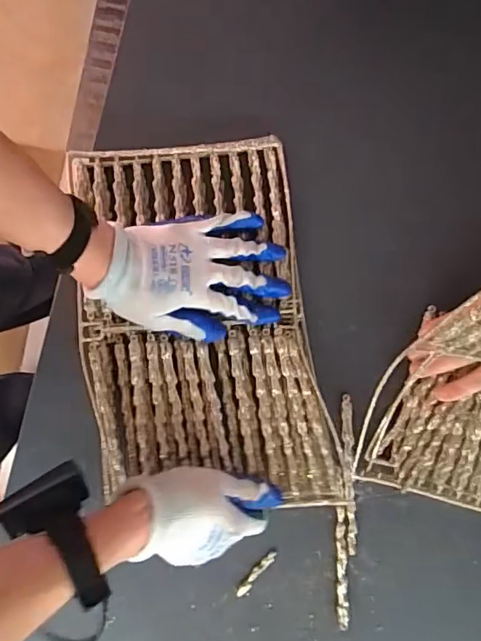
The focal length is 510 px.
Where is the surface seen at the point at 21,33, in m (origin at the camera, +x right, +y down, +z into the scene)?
(-0.562, -0.737, 1.316)

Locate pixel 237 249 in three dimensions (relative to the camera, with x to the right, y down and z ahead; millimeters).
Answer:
(-2, -67, 487)

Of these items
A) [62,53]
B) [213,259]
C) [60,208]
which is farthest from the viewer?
[62,53]

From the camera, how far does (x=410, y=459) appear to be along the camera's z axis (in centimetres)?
50.3

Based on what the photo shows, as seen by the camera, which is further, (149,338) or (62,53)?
(62,53)

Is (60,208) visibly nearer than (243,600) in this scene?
Yes

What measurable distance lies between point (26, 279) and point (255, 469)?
1.654 feet

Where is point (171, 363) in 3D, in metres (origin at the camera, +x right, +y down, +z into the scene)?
(-0.067, 0.042, 0.503)

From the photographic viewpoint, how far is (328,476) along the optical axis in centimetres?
48.5

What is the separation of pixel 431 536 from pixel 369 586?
0.081 m

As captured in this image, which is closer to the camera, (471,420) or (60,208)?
(60,208)

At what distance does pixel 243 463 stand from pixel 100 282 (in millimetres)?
214

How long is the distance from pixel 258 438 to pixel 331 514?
0.117 m

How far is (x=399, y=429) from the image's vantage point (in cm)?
51.0

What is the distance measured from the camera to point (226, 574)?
1.702 feet

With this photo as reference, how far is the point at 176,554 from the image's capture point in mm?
451

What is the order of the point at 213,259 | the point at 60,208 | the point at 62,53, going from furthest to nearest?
the point at 62,53, the point at 213,259, the point at 60,208

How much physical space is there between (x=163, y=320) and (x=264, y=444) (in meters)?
0.151

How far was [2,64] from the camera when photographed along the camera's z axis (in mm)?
1322

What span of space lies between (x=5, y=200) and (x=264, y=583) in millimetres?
430

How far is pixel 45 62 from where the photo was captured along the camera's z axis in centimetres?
132.1

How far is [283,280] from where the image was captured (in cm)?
50.5

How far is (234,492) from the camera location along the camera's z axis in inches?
17.89
